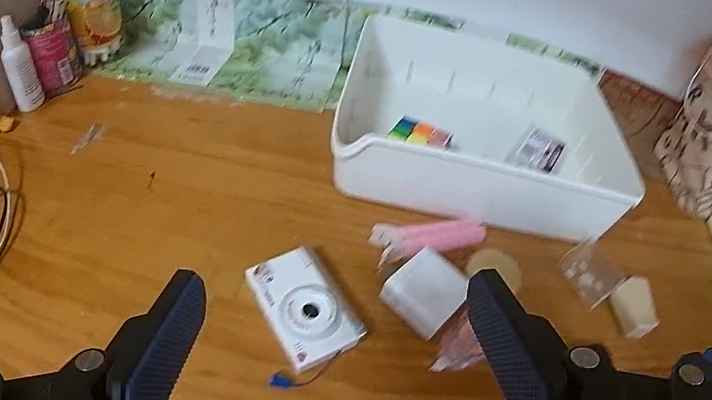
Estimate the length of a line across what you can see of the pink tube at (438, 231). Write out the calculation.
True size ≈ 9.8 cm
Opposite edges: (374, 247), (479, 222)
Apparent size = sqrt((479 - 374)^2 + (247 - 222)^2) = 108 px
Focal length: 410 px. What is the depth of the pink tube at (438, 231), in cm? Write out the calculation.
Distance from the camera = focal length * true size / apparent size = 410 * 9.8 / 108 = 37.2 cm
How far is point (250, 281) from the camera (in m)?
0.30
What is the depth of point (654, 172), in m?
0.47
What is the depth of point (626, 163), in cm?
34.8
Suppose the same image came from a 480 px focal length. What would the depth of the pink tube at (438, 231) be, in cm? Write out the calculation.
Distance from the camera = focal length * true size / apparent size = 480 * 9.8 / 108 = 43.6 cm
